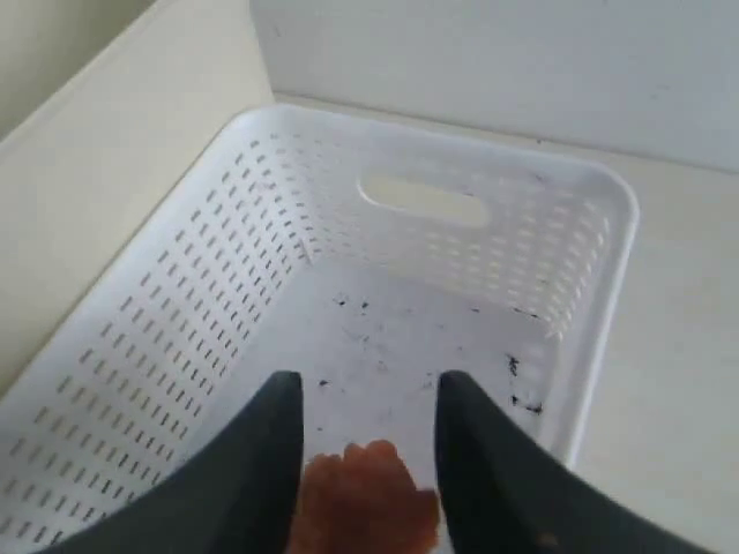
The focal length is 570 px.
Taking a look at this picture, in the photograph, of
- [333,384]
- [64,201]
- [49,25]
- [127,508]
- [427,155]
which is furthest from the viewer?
[49,25]

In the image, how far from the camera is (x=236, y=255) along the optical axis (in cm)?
23.1

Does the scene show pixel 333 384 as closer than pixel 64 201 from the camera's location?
No

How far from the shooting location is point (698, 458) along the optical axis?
0.21 m

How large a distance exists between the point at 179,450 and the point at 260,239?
9.1 centimetres

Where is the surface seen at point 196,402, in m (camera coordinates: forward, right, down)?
(0.231, -0.069, 0.060)

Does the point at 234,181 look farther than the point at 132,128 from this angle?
Yes

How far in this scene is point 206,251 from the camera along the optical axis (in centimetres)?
21.4

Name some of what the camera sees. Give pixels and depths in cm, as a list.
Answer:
- white lattice basket [221,242]: 22.1 cm

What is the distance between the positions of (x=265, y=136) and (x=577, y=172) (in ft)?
0.38

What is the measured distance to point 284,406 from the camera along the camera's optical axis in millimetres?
99

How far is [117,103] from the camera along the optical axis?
0.17 m

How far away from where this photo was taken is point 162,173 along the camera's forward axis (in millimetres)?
195

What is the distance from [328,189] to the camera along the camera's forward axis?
0.24 m

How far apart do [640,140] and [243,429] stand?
261 millimetres

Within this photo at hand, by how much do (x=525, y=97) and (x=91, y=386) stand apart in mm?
234

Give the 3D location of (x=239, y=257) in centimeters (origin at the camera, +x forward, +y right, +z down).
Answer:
(23.3, -5.2, 0.1)

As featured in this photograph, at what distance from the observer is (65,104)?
15.3 cm
